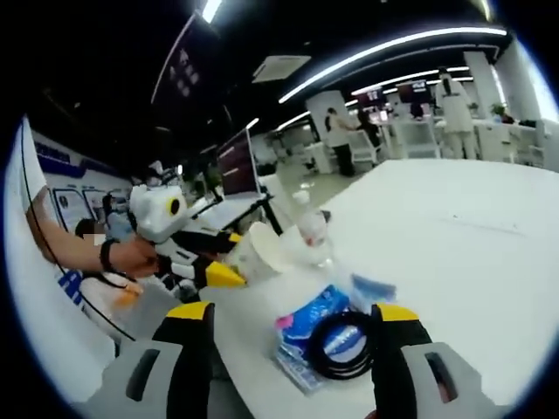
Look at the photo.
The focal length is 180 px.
Point 362,95 and the blue packet at pixel 313,316 sit about 3.853 m from each other.
Comparing how far the blue packet at pixel 313,316 and point 333,115 are from the camera, the nearer is the blue packet at pixel 313,316.
The estimated depth of point 277,337 from the camera is 0.283 m.
Point 410,298 is at a depth of 0.241 m.
Measured from the camera, the farther of point 353,212 and point 362,95 is point 362,95.
The camera is separated from point 391,321 by 0.073 m.
In camera coordinates, point 233,200 has a depth of 0.767 m.
The Euclidean distance from point 410,298 to point 353,212 measures 0.387 m.
